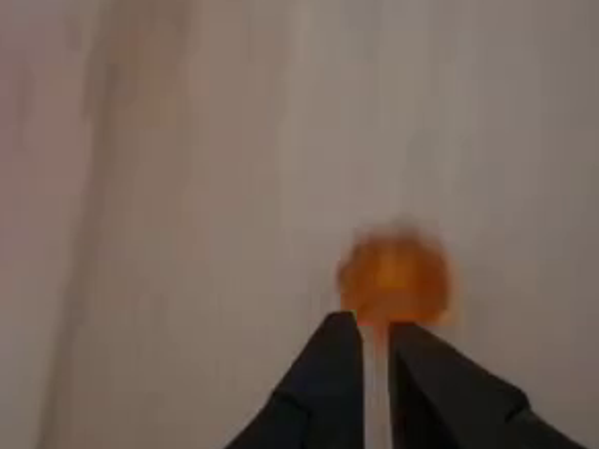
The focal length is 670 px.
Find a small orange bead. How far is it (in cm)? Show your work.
Position in the image: (390, 277)
Edges: (339, 285), (447, 271)
Size in the image = √((447 - 339)² + (285 - 271)²) = 109 px
Physical size ≈ 2.3 cm
Distance = focal length × physical size / size in the image = 670 × 2.3 / 109 = 14.1 cm
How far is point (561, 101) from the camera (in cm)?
14.5
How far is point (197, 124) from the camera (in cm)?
15.6
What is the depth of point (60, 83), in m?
0.164
